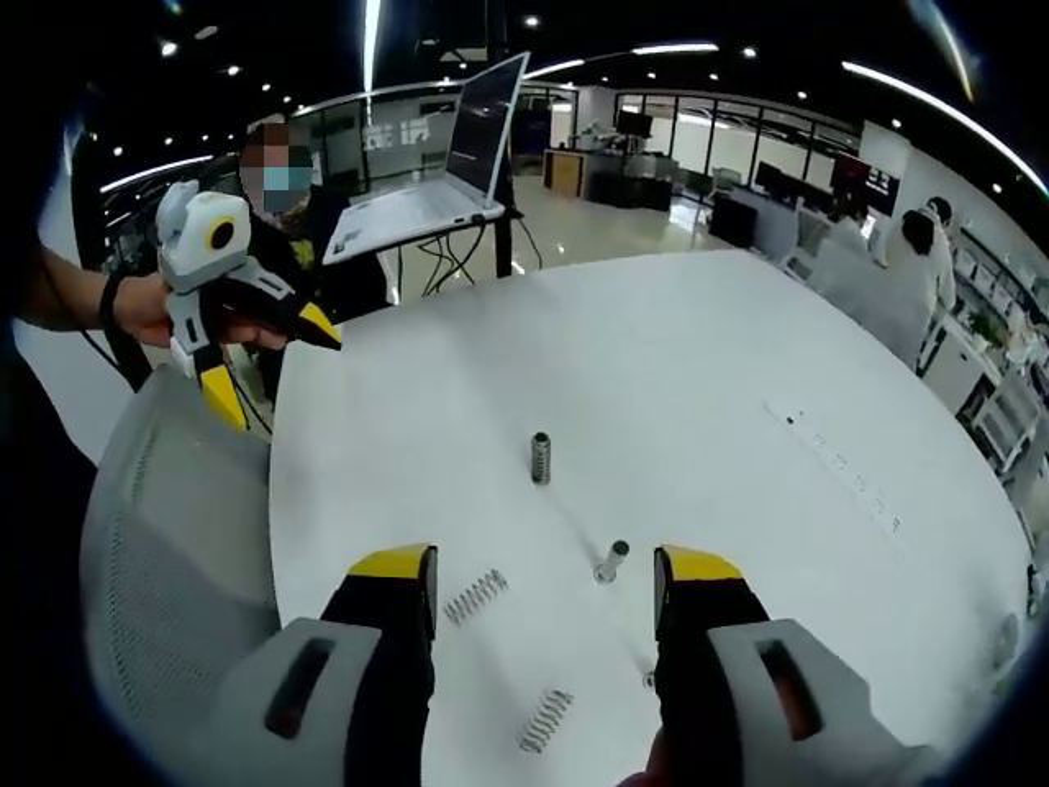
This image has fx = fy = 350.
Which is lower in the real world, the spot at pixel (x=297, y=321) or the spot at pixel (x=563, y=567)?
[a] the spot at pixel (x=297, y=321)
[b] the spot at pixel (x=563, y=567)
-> [b]
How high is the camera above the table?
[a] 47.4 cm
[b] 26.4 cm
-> [b]
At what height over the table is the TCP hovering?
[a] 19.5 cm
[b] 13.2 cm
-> [b]
